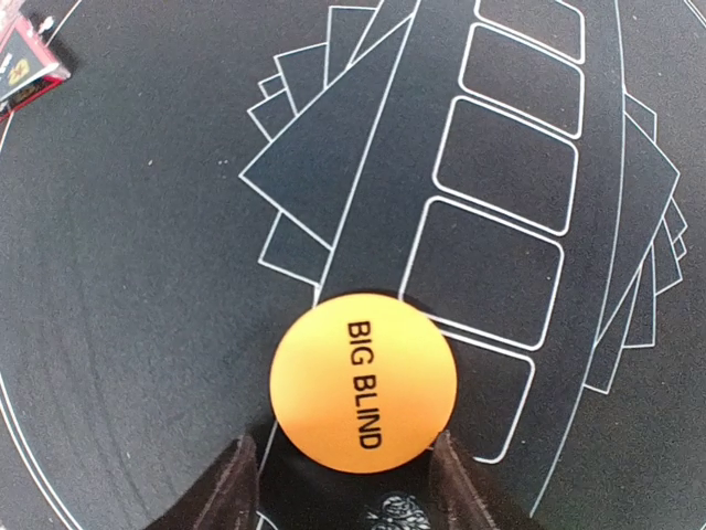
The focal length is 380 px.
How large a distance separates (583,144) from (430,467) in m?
0.113

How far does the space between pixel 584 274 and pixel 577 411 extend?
0.141 ft

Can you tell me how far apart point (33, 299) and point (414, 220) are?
0.420 feet

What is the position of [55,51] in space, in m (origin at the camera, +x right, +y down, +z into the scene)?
(-0.122, -0.091, 0.110)

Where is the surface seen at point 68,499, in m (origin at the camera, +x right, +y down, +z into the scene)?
(-0.098, 0.083, 0.092)

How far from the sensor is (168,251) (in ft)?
0.331

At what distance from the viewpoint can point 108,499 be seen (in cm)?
9.2

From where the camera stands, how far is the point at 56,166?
104 millimetres

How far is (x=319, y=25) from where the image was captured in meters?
0.109

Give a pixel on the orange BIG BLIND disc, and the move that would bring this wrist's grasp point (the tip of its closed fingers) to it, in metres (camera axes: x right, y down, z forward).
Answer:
(363,381), offset (0.005, -0.022, 0.001)

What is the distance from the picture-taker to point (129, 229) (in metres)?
0.102

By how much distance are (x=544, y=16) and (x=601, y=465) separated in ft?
0.545

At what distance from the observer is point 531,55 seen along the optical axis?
0.109 m

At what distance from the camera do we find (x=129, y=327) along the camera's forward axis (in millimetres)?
99

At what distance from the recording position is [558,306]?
0.100 meters
